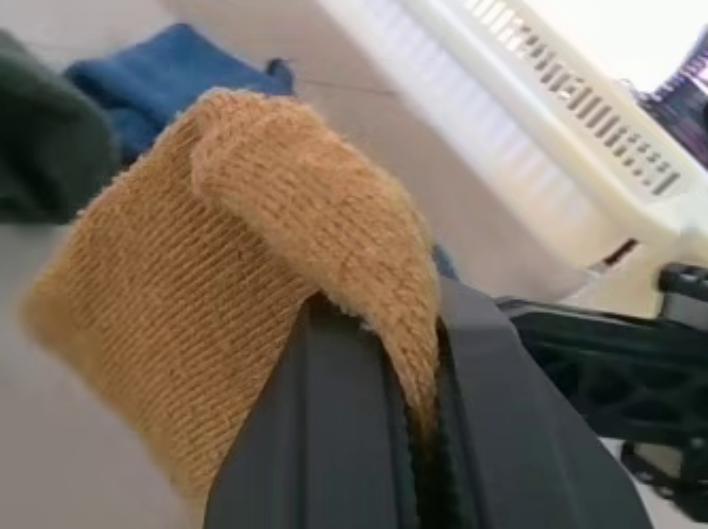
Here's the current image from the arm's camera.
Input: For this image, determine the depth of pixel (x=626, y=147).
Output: About 589 millimeters from the camera.
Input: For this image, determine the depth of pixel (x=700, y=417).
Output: About 201 millimeters from the camera.
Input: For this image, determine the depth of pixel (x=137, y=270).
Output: About 110 millimeters from the camera.
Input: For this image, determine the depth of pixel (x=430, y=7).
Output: About 400 millimeters from the camera.
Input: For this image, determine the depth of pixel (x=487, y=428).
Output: About 68 millimeters from the camera.
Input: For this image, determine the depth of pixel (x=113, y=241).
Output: About 110 millimeters from the camera.
